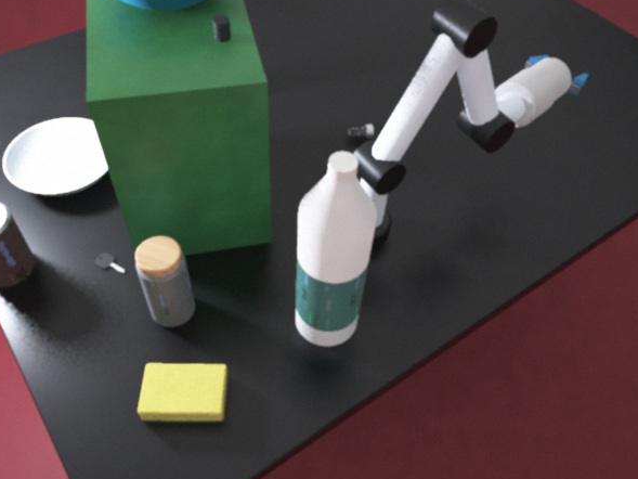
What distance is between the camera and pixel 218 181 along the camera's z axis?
80.8cm

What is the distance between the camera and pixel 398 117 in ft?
2.591

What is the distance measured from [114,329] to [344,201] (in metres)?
0.405

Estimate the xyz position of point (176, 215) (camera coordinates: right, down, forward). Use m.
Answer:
(-0.200, -0.034, 0.840)

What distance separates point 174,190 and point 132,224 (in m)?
0.087

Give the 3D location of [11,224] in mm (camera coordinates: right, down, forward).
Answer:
(-414, -20, 810)

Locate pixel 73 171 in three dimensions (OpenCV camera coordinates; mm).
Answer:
(-411, -113, 1004)

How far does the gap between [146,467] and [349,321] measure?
0.306 metres

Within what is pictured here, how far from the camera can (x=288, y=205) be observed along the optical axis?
3.236ft

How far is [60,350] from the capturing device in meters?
0.807

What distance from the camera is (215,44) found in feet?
2.431

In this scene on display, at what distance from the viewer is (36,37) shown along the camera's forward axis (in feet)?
7.797

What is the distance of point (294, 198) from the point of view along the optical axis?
0.996m

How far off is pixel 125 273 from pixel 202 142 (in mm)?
262

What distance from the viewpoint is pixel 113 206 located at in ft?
3.173

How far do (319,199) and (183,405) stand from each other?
1.023 ft

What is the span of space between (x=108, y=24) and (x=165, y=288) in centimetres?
34.0

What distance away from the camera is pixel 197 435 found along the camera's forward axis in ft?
2.447
